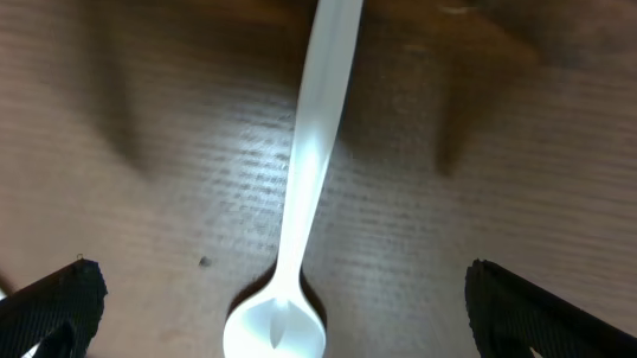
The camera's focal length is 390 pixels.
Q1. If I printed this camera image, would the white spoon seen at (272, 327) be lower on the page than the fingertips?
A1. Yes.

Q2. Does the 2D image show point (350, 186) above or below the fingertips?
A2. Above.

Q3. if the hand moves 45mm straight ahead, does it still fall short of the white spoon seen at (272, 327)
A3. No.

